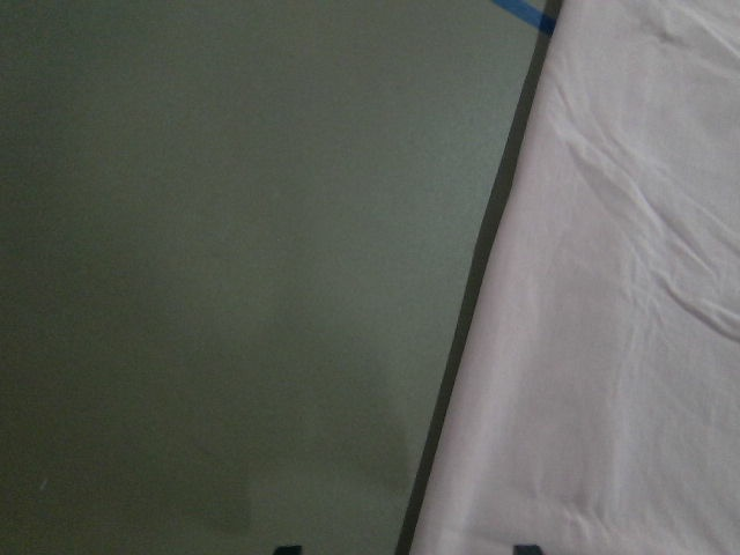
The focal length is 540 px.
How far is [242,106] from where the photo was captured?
0.201 m

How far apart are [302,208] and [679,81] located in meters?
0.206

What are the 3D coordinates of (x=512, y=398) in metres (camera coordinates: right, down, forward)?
(0.055, 0.046, 0.210)

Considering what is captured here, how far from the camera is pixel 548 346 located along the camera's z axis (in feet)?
0.718

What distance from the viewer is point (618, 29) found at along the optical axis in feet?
0.862

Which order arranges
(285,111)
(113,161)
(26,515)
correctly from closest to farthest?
(26,515) < (113,161) < (285,111)

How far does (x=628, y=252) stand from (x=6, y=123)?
246mm

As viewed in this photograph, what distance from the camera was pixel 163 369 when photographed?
0.582ft

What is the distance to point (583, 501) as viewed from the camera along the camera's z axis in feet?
0.689

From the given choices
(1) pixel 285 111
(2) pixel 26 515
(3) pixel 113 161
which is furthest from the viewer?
(1) pixel 285 111

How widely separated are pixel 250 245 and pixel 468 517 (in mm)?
126

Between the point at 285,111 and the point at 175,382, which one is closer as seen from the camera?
the point at 175,382

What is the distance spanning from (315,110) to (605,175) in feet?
0.435

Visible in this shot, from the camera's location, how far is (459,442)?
0.200 m

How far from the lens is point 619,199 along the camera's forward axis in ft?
0.792

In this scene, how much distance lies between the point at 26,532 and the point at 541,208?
215 mm

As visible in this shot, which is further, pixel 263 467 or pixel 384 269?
pixel 384 269

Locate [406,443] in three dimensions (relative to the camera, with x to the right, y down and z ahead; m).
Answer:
(0.013, 0.059, 0.196)

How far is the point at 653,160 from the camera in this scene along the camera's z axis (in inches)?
9.97

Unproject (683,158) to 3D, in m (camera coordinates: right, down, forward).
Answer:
(0.152, -0.059, 0.260)

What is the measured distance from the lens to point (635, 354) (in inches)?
9.06

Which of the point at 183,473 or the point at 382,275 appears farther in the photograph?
the point at 382,275

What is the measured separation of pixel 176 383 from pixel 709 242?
0.798 feet
